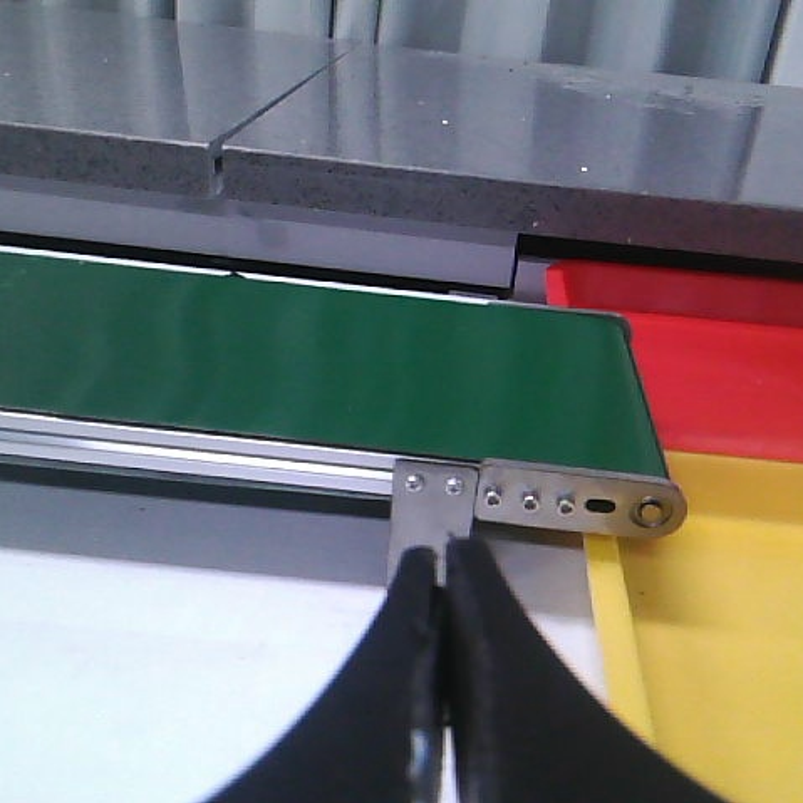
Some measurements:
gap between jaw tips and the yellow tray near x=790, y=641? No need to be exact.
about 0.28 m
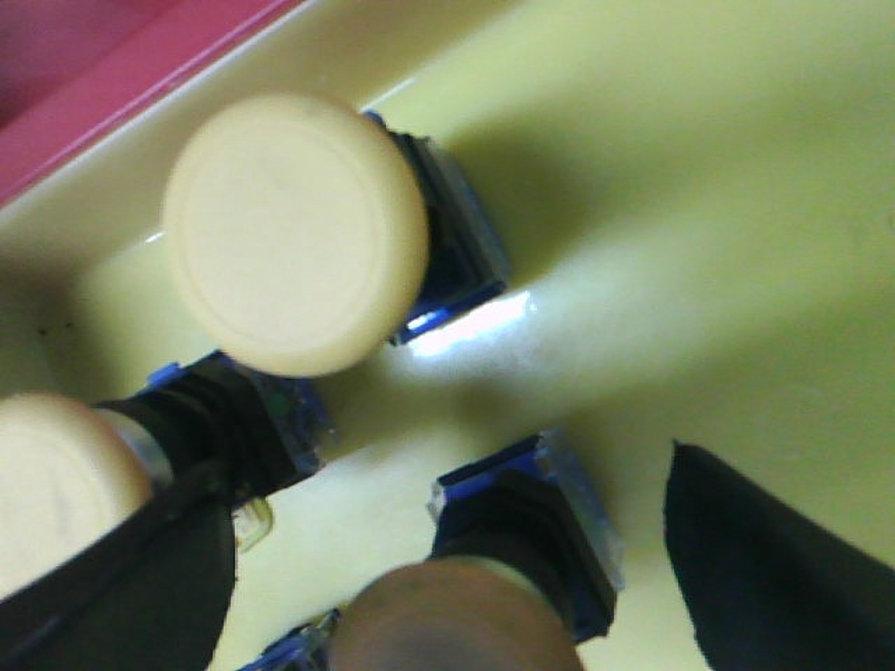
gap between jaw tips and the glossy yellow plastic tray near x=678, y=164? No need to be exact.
about 0.09 m
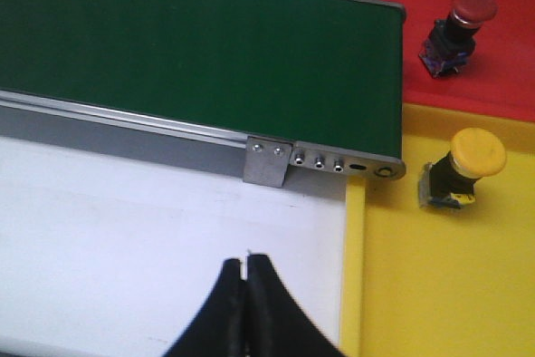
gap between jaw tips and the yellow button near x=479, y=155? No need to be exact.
about 0.26 m
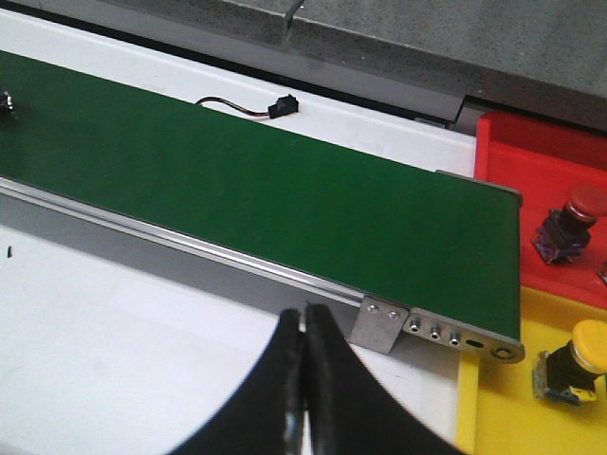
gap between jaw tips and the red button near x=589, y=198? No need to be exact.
about 0.39 m
